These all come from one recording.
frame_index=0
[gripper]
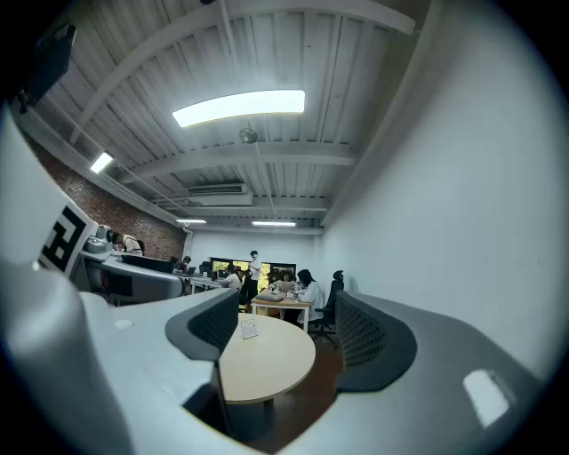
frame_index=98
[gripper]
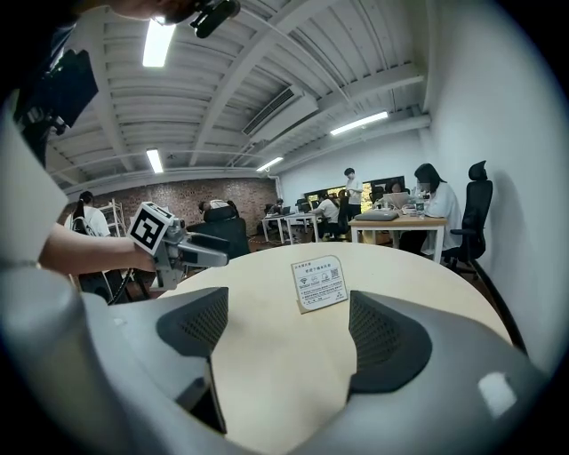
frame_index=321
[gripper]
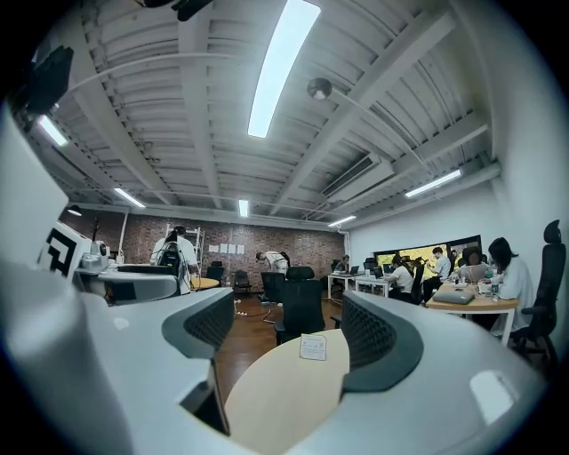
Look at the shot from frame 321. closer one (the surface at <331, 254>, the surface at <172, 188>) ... the surface at <172, 188>
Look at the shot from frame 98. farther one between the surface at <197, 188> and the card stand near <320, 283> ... the surface at <197, 188>
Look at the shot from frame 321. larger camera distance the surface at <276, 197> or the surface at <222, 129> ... the surface at <276, 197>
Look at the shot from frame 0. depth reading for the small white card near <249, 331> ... 72 cm
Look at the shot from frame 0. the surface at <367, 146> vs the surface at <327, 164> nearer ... the surface at <367, 146>
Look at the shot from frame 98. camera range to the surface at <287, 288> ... 39 cm
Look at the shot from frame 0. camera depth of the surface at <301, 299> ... 172 cm
